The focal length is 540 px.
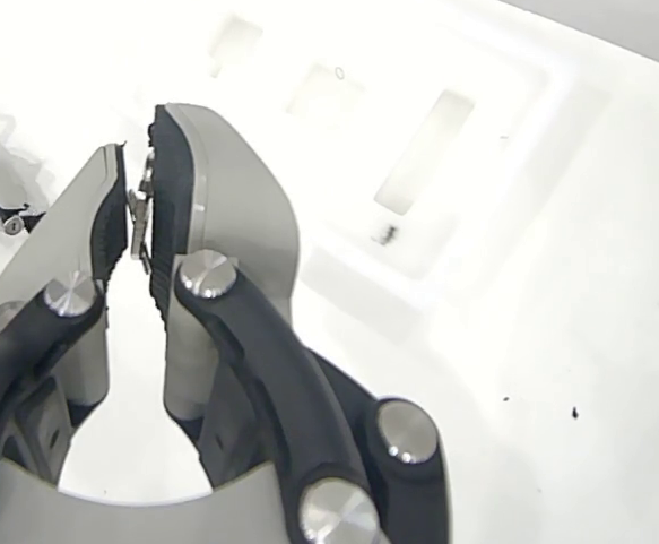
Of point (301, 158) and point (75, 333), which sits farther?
point (301, 158)

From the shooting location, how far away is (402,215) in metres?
0.423

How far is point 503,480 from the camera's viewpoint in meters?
0.455

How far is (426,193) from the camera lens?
42.1 cm

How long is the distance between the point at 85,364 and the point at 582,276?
0.419 m

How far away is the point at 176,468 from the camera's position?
475 millimetres

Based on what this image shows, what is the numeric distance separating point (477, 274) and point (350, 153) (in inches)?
5.01

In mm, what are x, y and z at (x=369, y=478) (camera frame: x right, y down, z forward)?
(4, 26, 79)

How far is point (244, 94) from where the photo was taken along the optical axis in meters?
0.430

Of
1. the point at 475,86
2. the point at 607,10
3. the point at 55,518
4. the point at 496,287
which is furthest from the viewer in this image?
the point at 607,10

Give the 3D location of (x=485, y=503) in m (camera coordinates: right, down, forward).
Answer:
(0.102, 0.158, 0.456)

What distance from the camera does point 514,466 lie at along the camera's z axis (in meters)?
0.454

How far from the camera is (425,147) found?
42.2cm

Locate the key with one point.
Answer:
(137, 227)

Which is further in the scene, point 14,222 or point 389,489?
point 14,222

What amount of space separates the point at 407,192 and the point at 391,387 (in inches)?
5.78

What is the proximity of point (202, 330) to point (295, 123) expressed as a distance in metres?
0.364

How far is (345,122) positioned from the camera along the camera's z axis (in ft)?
1.398
